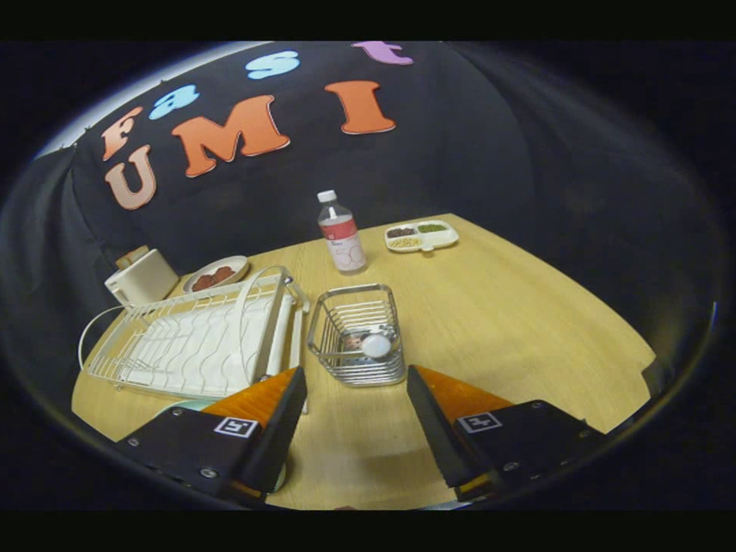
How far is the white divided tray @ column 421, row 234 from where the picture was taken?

53.4 centimeters

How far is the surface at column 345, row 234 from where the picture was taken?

42.5 centimeters

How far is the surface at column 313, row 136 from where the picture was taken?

56.8 centimeters

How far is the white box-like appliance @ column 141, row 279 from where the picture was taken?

47.0 centimeters

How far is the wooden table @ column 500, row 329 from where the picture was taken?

29.6 centimeters

